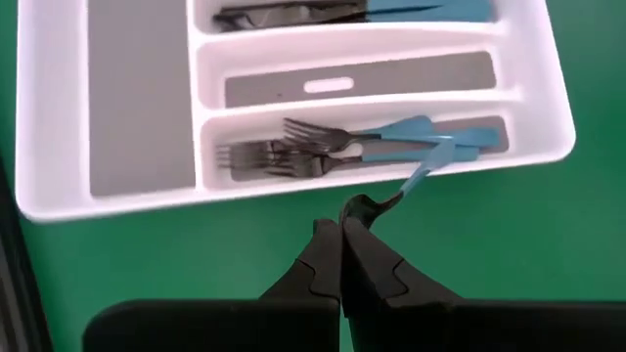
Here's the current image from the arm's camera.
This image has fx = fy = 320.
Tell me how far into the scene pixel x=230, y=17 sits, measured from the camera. 27.1 centimeters.
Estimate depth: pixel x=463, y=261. 24.9 centimeters.
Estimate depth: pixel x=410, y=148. 25.6 centimeters.
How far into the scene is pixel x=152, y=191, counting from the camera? 25.5 centimeters.
